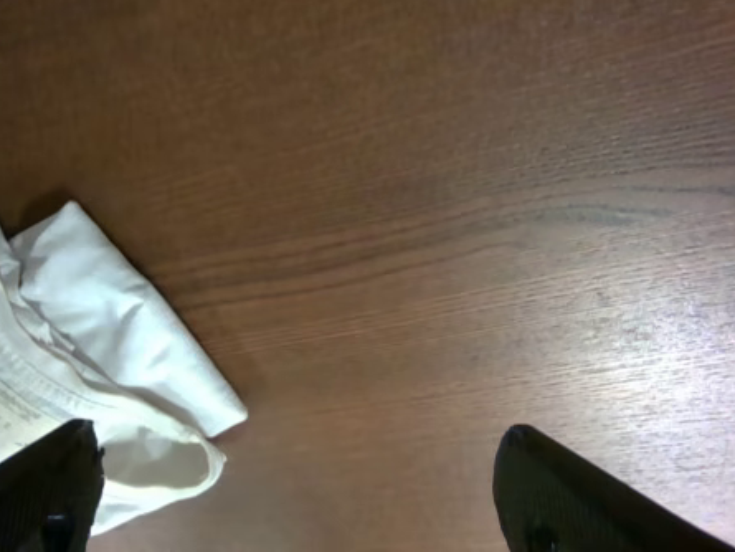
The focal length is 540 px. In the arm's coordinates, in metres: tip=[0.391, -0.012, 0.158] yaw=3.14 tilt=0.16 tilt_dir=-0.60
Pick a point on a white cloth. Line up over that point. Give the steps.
White cloth: at (2, 337)
Going straight down, the gripper lands at: (345, 209)
Offset right in the image ≈ -0.170 m
Offset up in the image ≈ -0.066 m
Image right, in the arm's axes = (cos(yaw), sin(yaw)) = (cos(3.14), sin(3.14)) = (-1.000, 0.002)
Image up, in the arm's axes = (-sin(yaw), cos(yaw)) = (-0.002, -1.000)
Move = offset right × image right + offset up × image up = -0.170 × (-1.000, 0.002) + (-0.066) × (-0.002, -1.000) = (0.170, 0.066) m
Target = tip + move = (0.391, -0.012) + (0.170, 0.066) = (0.561, 0.054) m
Distance to move = √(0.170² + 0.066²) = 0.182 m
Lined up to begin with (within 0.02 m)? 0.182 ≥ 0.02, so no
